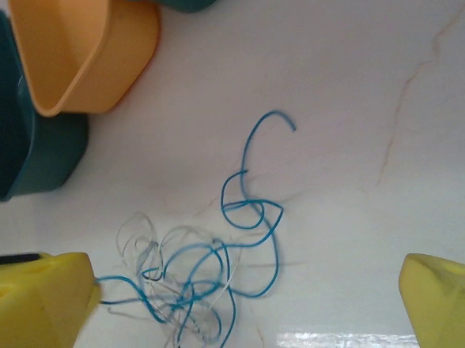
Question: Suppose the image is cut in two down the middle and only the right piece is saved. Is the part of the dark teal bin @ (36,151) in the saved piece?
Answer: No

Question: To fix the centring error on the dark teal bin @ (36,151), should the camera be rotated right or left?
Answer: Left

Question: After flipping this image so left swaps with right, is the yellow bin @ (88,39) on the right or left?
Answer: Right

